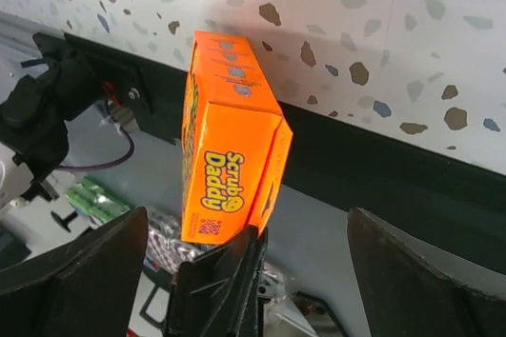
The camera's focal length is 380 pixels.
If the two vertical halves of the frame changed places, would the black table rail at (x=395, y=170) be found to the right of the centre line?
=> no
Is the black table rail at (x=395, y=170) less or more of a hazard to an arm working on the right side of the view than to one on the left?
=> more
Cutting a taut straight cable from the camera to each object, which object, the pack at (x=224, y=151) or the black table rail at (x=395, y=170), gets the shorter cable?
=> the pack
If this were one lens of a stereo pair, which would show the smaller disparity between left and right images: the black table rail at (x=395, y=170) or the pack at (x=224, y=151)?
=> the black table rail
